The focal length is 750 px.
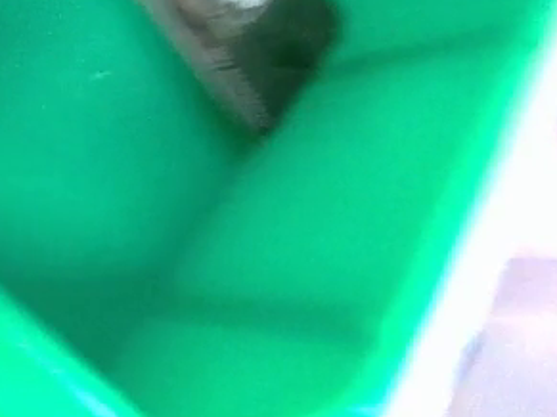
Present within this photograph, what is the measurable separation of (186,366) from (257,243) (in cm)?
3.7

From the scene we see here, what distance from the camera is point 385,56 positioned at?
219mm

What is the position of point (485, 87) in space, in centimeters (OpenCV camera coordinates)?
(4.8, -2.8, 18.2)

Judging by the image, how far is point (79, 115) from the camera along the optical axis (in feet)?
0.600

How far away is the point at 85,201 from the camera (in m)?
0.183

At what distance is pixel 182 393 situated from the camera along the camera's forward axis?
0.160 meters

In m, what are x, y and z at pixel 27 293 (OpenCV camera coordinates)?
(-0.058, 0.020, 0.170)

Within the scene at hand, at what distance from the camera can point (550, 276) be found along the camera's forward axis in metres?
0.288

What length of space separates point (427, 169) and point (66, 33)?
0.301ft

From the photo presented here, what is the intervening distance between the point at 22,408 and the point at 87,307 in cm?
5.3

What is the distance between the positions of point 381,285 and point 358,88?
7.7 centimetres

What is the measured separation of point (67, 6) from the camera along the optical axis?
7.15 inches

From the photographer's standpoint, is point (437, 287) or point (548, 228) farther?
point (548, 228)

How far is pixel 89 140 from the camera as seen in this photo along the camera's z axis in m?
0.185

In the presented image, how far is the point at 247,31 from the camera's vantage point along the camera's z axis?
0.215 m

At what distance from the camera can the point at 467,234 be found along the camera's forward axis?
0.162 metres

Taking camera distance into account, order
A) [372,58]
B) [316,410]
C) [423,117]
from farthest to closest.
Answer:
[372,58], [423,117], [316,410]

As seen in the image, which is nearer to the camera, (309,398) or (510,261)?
(309,398)

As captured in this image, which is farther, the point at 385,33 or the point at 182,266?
the point at 385,33

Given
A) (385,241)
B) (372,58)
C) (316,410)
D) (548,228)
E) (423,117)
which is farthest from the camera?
(548,228)

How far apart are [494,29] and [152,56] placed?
0.088m

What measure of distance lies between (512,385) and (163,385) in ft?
0.478

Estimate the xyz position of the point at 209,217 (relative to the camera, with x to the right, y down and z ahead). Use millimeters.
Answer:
(-19, 3, 209)
